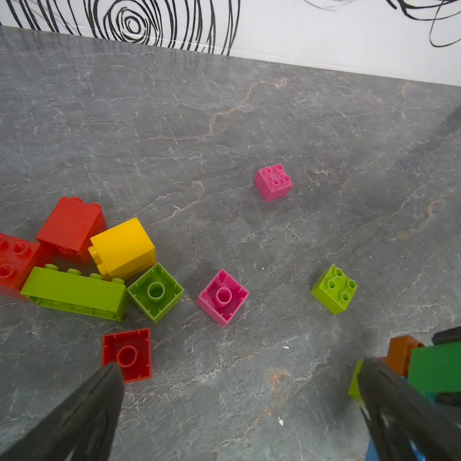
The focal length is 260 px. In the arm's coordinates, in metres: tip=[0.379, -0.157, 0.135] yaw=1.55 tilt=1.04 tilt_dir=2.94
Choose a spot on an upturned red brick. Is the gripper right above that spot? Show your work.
Upturned red brick: at (128, 353)
Spot straight below the gripper: (191, 389)
Error right in the image ≈ -0.050 m
Error up in the image ≈ 0.020 m
Image right, in the arm's axes = (cos(yaw), sin(yaw)) = (cos(1.55), sin(1.55)) = (0.021, 1.000)
Image up, in the arm's axes = (-sin(yaw), cos(yaw)) = (-1.000, 0.021)
Move = error right * image right + error up * image up = -0.050 * (0.021, 1.000) + 0.020 * (-1.000, 0.021) = (-0.021, -0.050) m
New position = tip + move = (0.379, -0.157) + (-0.021, -0.050) = (0.358, -0.207) m
Length of the move = sqrt((-0.021)^2 + (-0.050)^2) = 0.054 m
Lined up (within 0.02 m)? 0.054 >= 0.02, so no
